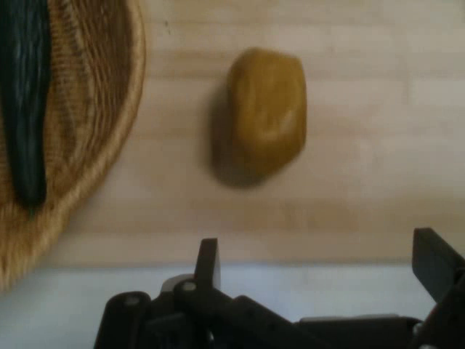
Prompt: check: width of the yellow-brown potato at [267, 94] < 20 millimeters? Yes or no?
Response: no

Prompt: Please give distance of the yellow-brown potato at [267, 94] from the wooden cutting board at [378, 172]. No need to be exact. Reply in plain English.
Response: Estimated: 112 millimeters.

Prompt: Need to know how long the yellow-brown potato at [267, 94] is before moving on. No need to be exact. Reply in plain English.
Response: I'd guess 86 millimeters.

